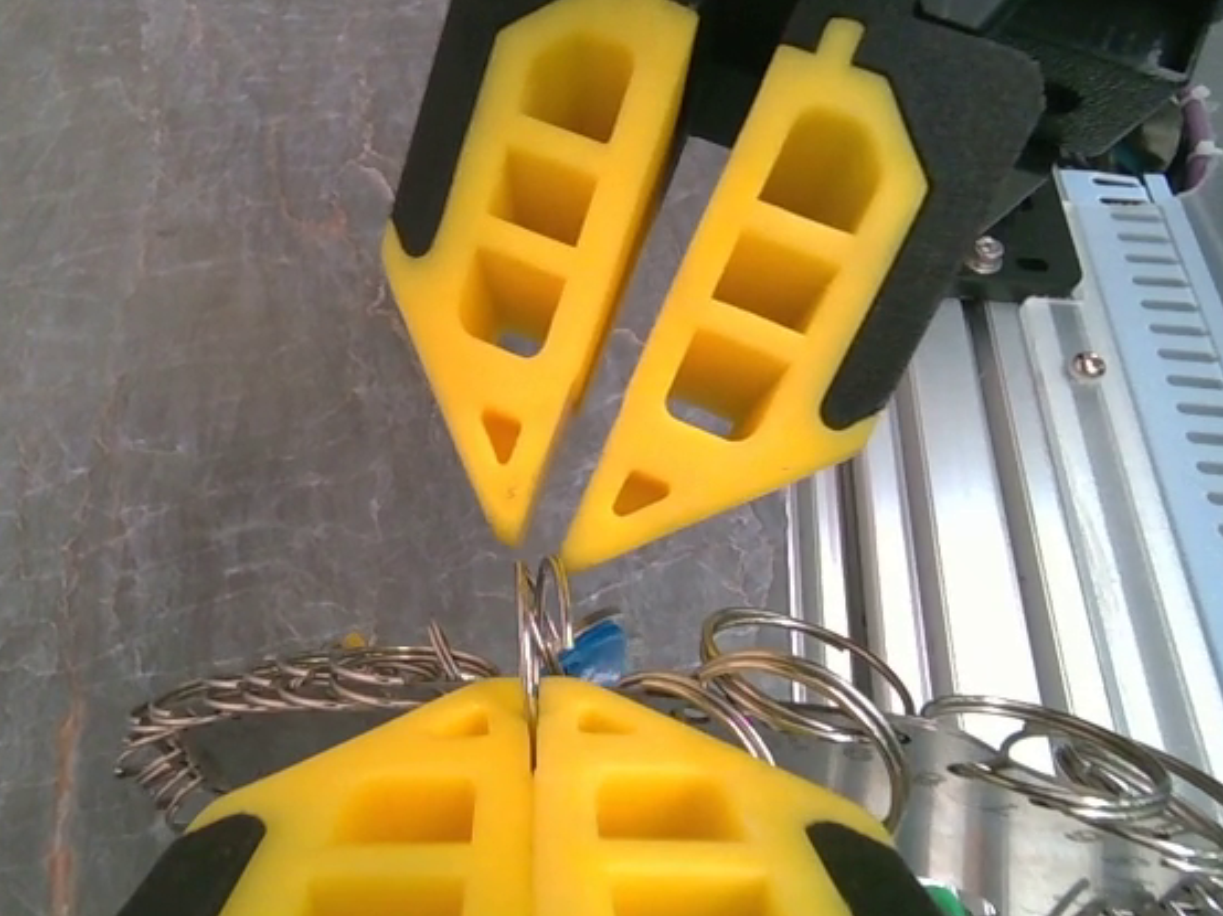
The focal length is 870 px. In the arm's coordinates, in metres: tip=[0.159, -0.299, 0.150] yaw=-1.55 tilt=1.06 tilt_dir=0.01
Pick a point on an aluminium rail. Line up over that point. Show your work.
Aluminium rail: at (1129, 422)
Spot straight below the gripper: (530, 877)
Gap right in the picture: about 0.194 m
Gap up in the picture: about 0.127 m
Picture right, in the arm's axes = (cos(yaw), sin(yaw)) = (cos(-1.55), sin(-1.55)) = (0.021, -1.000)
Picture up, in the arm's axes = (-sin(yaw), cos(yaw)) = (1.000, 0.021)
Move = gap right * picture right + gap up * picture up = 0.194 * (0.021, -1.000) + 0.127 * (1.000, 0.021) = (0.131, -0.191) m
Target = tip + move = (0.159, -0.299) + (0.131, -0.191) = (0.290, -0.490) m
Length of the move = sqrt(0.131^2 + (-0.191)^2) = 0.232 m
Lined up to begin with (within 0.02 m)? 0.232 >= 0.02, so no
